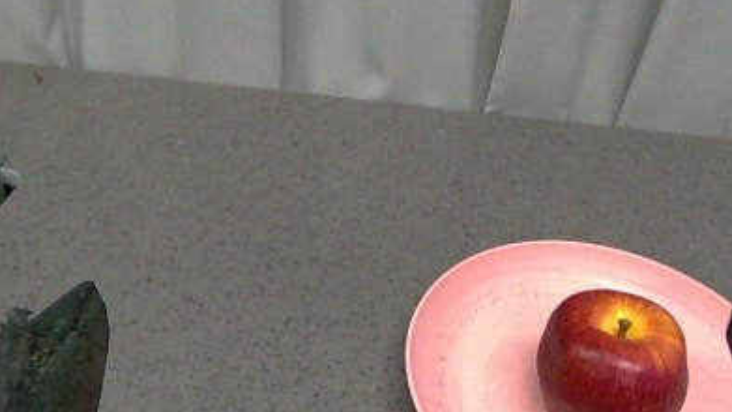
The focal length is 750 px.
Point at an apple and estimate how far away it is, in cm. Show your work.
Position in the image: (611, 347)
Edge pixels: (538, 370), (688, 370)
Apparent span = 688 - 538 = 150 px
Physical span ≈ 7.3 cm
Depth = focal length · physical span / apparent span = 750 · 7.3 / 150 = 36.5 cm
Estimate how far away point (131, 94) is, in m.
0.720
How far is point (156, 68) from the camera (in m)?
0.747
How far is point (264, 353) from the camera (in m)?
0.456
